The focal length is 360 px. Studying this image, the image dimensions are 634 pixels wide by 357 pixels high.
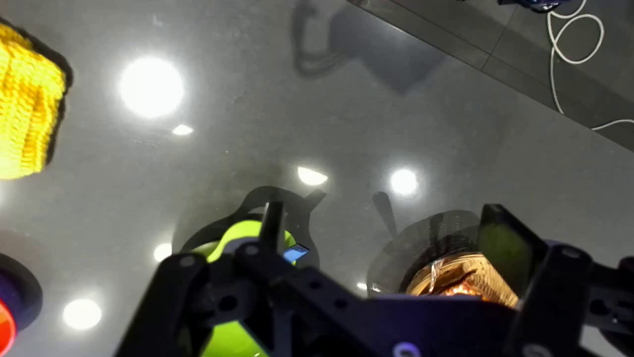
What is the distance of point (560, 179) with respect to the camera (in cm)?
53.9

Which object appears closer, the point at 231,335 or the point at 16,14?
the point at 16,14

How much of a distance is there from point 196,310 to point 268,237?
0.116 feet

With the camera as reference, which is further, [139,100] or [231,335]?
[231,335]

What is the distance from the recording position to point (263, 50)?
1.310ft

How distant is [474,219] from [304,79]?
0.328 metres

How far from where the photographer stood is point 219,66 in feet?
1.306

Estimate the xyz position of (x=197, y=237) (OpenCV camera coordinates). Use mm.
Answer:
(-158, 76, 474)

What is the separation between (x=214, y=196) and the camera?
1.495 feet

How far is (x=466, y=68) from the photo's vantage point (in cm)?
44.7

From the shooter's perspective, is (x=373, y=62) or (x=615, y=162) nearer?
(x=373, y=62)

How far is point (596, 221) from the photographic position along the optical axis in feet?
1.917

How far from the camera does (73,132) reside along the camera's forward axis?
0.400m

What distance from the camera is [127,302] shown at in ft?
1.622

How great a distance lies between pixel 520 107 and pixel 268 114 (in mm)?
331

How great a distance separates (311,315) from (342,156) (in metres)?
0.387

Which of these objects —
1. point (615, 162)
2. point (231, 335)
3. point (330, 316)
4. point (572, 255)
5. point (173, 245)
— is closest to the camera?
point (330, 316)

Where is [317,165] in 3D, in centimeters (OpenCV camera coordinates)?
(-0.2, -1.8, 46.3)

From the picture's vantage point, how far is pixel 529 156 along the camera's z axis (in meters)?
0.514

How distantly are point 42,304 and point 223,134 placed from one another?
33.2cm

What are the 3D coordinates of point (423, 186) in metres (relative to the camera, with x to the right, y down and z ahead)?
(0.145, 0.010, 0.503)

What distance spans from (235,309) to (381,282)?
47.5 cm

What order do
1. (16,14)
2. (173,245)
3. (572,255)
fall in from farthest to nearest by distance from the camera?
(173,245)
(16,14)
(572,255)
